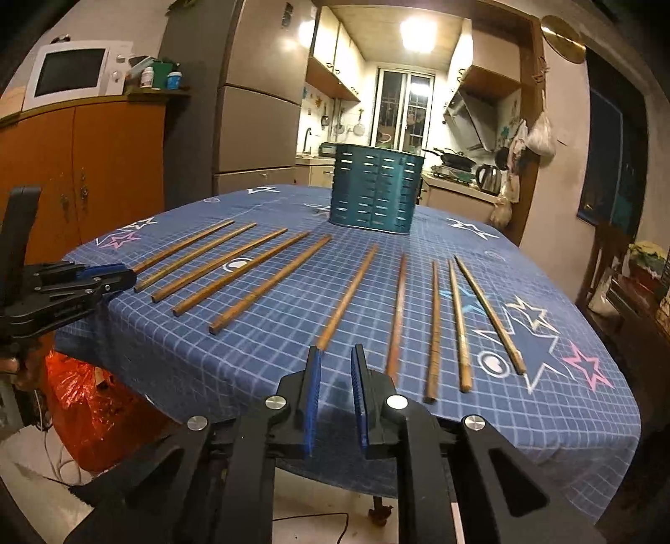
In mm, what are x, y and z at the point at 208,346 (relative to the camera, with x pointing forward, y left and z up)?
(152, 82, -40)

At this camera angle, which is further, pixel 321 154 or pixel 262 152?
pixel 321 154

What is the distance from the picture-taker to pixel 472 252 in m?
0.395

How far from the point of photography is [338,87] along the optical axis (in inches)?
87.44

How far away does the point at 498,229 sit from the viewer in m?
1.291

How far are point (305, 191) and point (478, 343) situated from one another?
694 millimetres

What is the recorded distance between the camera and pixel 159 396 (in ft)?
0.582

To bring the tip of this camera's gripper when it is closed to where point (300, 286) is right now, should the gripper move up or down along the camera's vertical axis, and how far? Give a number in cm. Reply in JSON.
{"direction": "up", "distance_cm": 3.6}

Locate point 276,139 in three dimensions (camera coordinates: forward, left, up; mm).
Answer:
(1047, 269, 681)

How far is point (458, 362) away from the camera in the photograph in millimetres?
164

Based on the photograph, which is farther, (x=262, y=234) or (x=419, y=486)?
(x=262, y=234)

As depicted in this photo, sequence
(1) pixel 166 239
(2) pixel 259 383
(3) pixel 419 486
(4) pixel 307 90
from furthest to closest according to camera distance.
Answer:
(4) pixel 307 90 > (1) pixel 166 239 > (2) pixel 259 383 > (3) pixel 419 486

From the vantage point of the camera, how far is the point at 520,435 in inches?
4.05

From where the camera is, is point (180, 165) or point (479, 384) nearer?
point (479, 384)

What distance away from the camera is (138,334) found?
0.158 metres

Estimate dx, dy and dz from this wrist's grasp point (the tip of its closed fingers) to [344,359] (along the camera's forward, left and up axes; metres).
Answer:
(0.030, -0.005, -0.011)

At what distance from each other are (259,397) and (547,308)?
34.0cm

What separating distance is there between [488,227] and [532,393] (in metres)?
0.716

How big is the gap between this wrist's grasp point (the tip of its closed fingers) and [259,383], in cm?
4.7

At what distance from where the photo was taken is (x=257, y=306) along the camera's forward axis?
201mm

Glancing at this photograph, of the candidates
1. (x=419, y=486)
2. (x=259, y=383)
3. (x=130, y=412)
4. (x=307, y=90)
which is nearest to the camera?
(x=419, y=486)

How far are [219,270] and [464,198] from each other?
5.248 feet

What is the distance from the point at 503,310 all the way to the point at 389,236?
0.746 feet

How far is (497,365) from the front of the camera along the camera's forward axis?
0.524 feet

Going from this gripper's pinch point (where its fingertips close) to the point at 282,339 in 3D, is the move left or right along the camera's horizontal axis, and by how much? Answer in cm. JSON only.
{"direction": "left", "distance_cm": 3.6}

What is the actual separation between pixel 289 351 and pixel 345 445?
69 millimetres

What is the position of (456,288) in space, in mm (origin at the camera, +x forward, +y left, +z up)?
(259, -134, -3)
